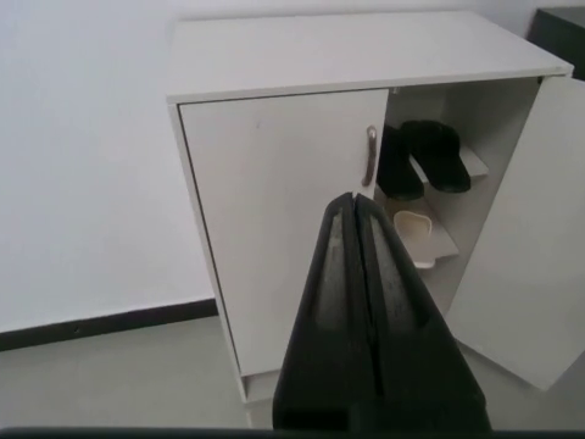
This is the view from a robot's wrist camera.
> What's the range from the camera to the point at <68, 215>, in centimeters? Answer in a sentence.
From the lens, the point at <68, 215> is about 82.5 cm away.
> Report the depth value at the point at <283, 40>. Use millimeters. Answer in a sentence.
In camera coordinates, the point at <283, 40> has a depth of 545 mm.
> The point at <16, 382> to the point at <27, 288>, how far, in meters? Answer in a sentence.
The distance separating the point at <16, 382> and the point at <27, 288> is roughly 0.250 m.
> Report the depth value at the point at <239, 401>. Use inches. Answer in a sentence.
The point at <239, 401> appears at a camera distance of 37.3 in.
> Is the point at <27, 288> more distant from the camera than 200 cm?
no
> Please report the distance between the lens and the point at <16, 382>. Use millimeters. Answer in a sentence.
Measured from the camera, the point at <16, 382> is 991 mm away.
